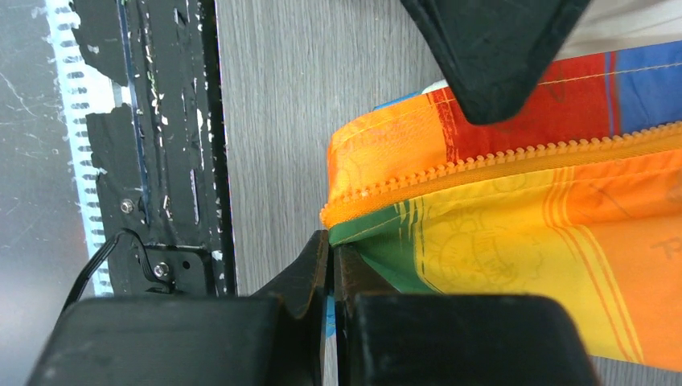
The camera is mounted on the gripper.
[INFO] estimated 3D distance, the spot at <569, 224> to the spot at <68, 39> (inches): 12.9
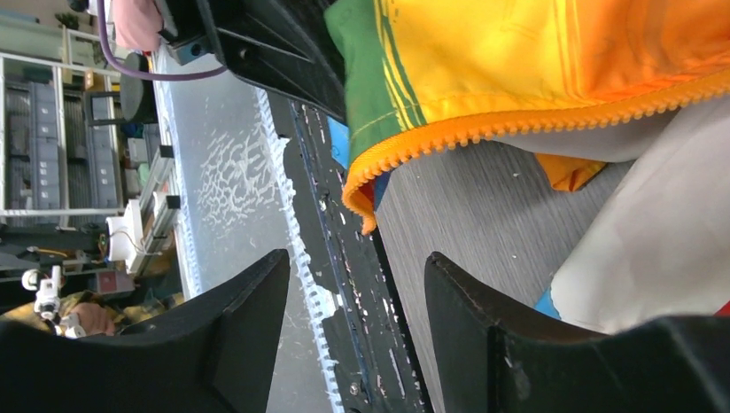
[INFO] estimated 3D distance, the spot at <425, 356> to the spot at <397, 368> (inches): 1.4
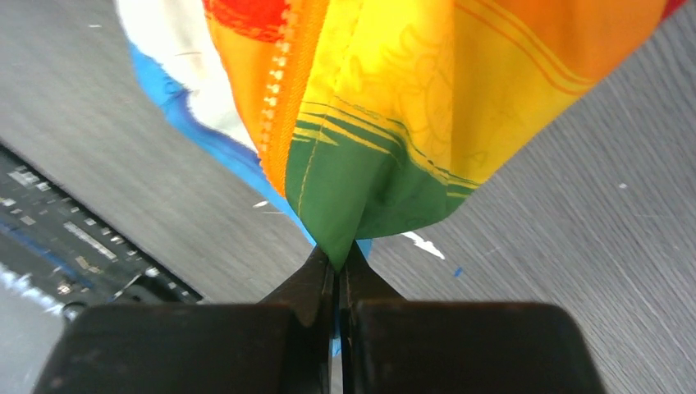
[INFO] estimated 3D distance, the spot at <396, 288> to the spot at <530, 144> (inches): 4.3
